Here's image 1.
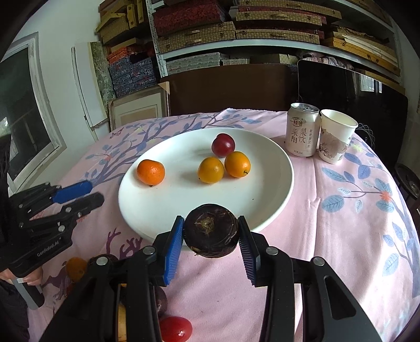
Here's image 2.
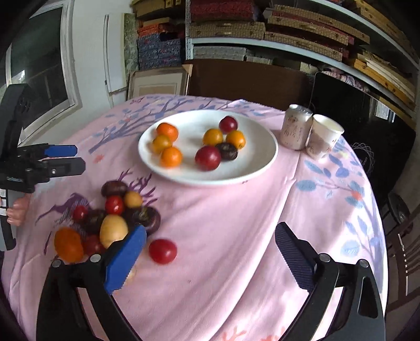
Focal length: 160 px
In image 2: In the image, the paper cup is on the right.
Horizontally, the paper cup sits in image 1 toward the right.
